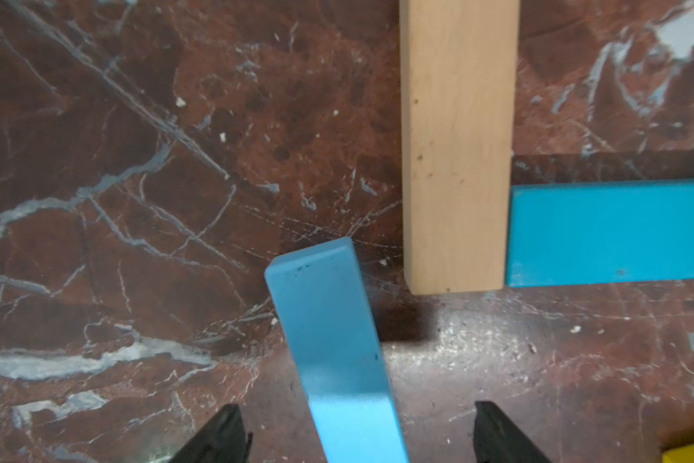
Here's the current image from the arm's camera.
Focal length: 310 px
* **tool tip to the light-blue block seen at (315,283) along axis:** 20 mm.
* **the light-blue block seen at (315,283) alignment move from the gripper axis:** Left by 13 mm, up by 33 mm.
